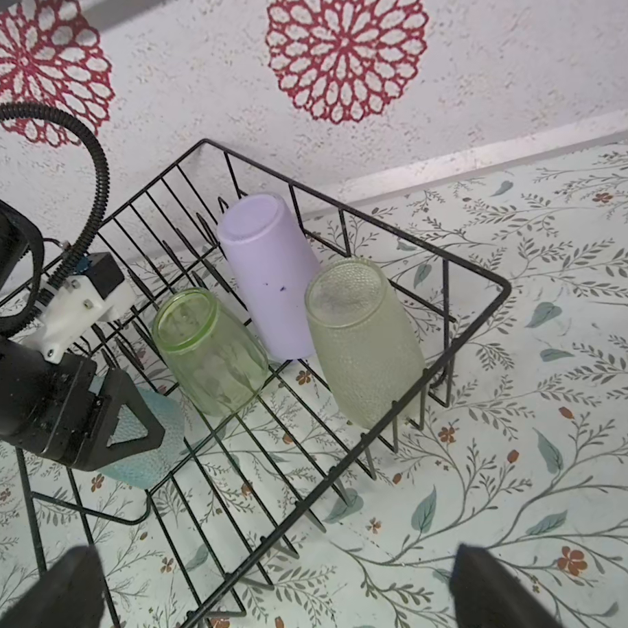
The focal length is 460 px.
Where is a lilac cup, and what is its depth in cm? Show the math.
Position in the image: (267, 248)
Opposite edges: (239, 295), (315, 257)
Size in pixels = √((315 - 239)² + (295 - 257)²) = 85 px
True size ≈ 7.1 cm
Distance from the camera = focal length · true size / size in pixels = 460 · 7.1 / 85 = 38.4 cm
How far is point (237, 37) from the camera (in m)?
0.504
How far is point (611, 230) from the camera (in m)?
0.418
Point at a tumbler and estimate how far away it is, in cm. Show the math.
Position in the image: (363, 334)
Opposite edges: (333, 263), (390, 406)
Size in pixels = √((390 - 333)² + (406 - 263)²) = 154 px
True size ≈ 10.5 cm
Distance from the camera = focal length · true size / size in pixels = 460 · 10.5 / 154 = 31.4 cm
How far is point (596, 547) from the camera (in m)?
0.286
